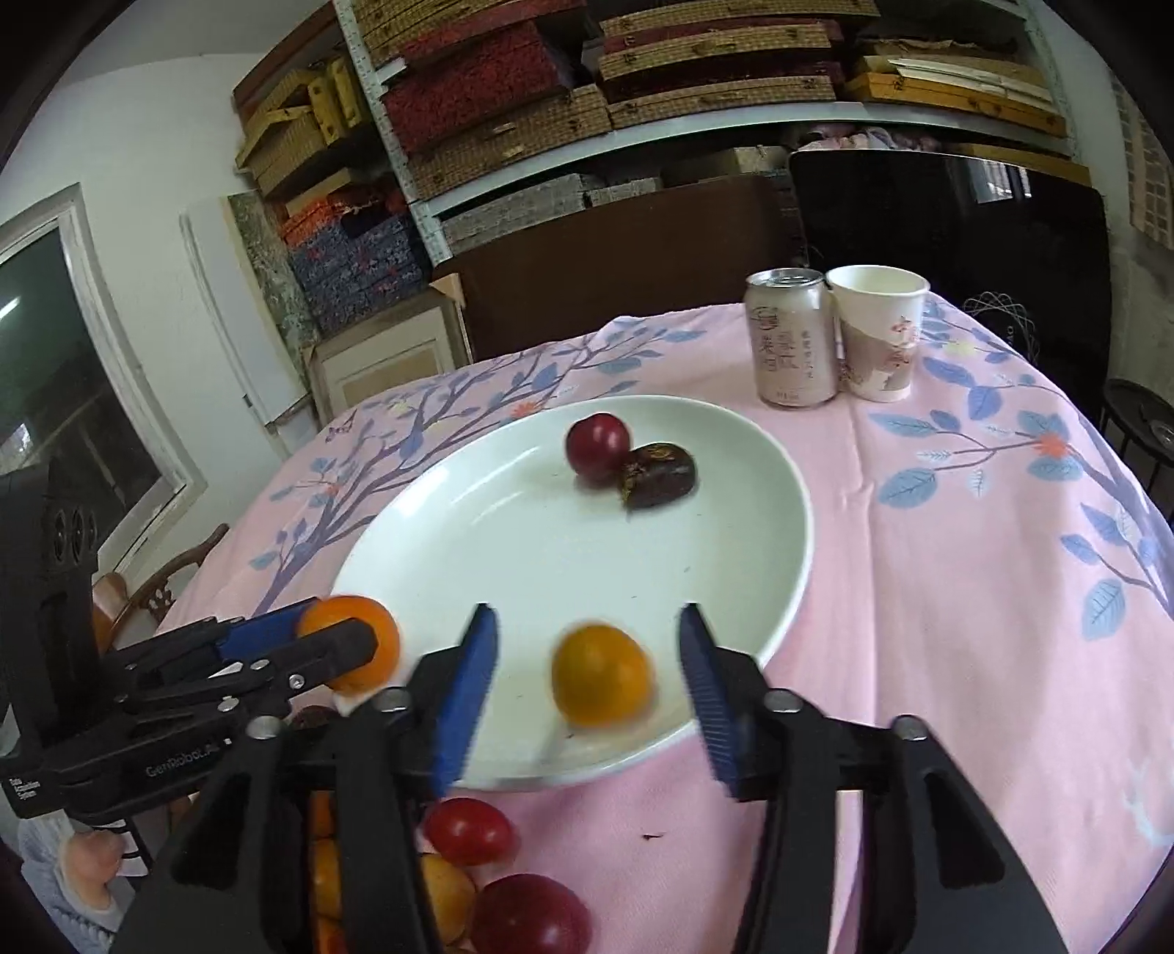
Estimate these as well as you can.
If the orange at <385, 643> started tipping sideways toward the dark brown fruit at <657, 476>, which side of the orange at <385, 643>, left or right as the camera sees it, would need a brace?
=> Right.
For the paper cup at <877, 330> to be kept by the crop, which half of the frame should be trimmed off, right or left?
=> Left.
Ranking the objects by how close they appear to the image's bottom edge, closest first, does the orange at <385, 643> rank above the paper cup at <877, 330>?
=> Yes.
Suppose the paper cup at <877, 330> and the orange at <385, 643> trade spots. Would the paper cup at <877, 330> then be the one farther left in the image?
=> Yes.
Which of the red plum at <597, 447> or the orange at <385, 643> would a ball rolled straight from the camera at constant speed hit first, if aimed at each in turn?
=> The orange.
